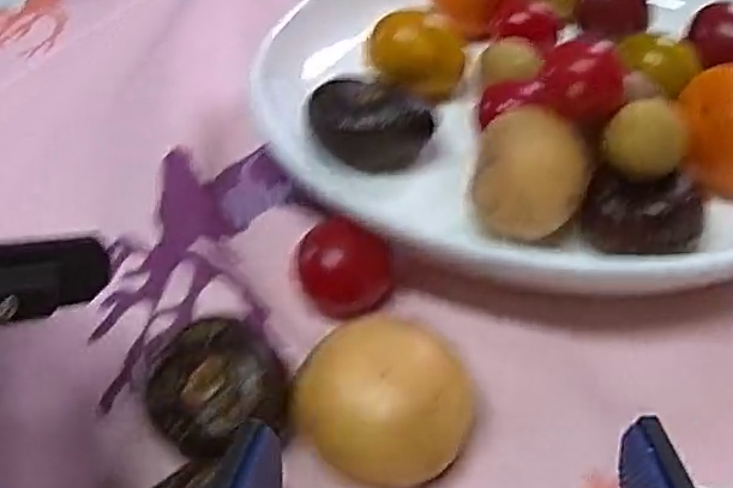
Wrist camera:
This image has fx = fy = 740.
Question: gripper aperture needed for the red tomato at (581, 73)? In centimetres, please. Tell me briefly.
Answer: 2.6 centimeters or so.

Question: Camera-to-red tomato at (581, 73) range? In centimetres, please. Tell me briefly.
Answer: It's about 22.1 centimeters away.

